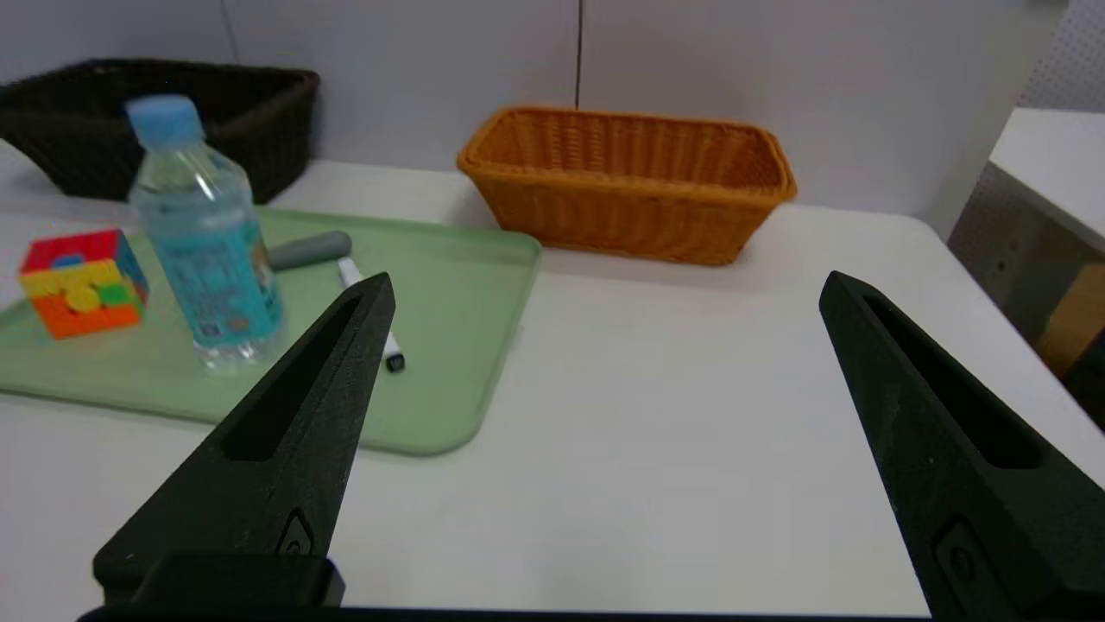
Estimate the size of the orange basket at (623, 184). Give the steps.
True size ≈ 26.6 cm
Edges: (464, 172), (789, 199)
Size in the image = √((789 - 464)² + (199 - 172)²) = 326 px
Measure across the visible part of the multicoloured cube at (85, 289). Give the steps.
True size ≈ 7.2 cm
Edges: (75, 235), (93, 330)
Size in the image = √((93 - 75)² + (330 - 235)²) = 97 px
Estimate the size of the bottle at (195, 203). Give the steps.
True size ≈ 17.1 cm
Edges: (147, 96), (263, 356)
Size in the image = √((263 - 147)² + (356 - 96)²) = 285 px
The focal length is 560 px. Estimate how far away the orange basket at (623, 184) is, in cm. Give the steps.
Depth = focal length · true size / size in the image = 560 · 26.6 / 326 = 45.7 cm
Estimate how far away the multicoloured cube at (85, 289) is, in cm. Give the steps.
Depth = focal length · true size / size in the image = 560 · 7.2 / 97 = 41.6 cm
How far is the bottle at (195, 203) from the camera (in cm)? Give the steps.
Depth = focal length · true size / size in the image = 560 · 17.1 / 285 = 33.6 cm
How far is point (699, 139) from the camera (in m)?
0.595
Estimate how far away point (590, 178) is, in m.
0.462
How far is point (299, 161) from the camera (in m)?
0.652
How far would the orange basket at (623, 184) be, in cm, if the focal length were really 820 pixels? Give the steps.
Depth = focal length · true size / size in the image = 820 · 26.6 / 326 = 66.9 cm
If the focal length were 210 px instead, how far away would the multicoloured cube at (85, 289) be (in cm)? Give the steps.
Depth = focal length · true size / size in the image = 210 · 7.2 / 97 = 15.6 cm
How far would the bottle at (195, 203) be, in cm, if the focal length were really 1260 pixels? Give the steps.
Depth = focal length · true size / size in the image = 1260 · 17.1 / 285 = 75.6 cm
